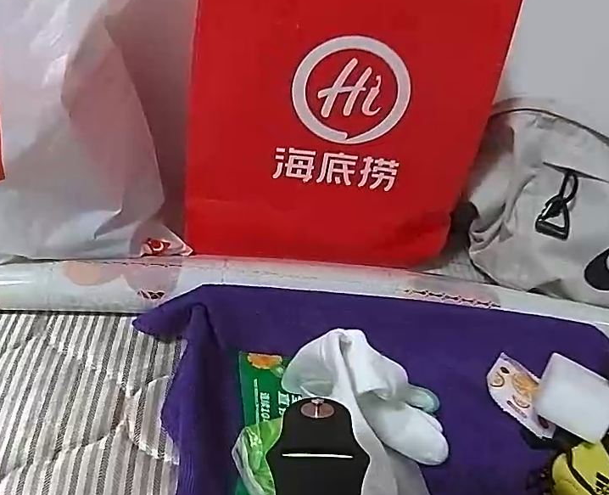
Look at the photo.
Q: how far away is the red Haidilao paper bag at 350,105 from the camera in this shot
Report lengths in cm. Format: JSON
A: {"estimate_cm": 37.8}
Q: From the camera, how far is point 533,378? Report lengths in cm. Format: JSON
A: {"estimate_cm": 36.5}
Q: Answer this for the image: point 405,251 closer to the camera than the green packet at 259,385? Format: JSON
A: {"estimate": false}
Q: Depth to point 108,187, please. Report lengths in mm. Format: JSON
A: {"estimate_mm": 356}
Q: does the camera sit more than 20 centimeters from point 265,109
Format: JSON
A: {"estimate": true}
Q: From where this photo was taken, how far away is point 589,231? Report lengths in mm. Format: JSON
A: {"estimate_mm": 428}
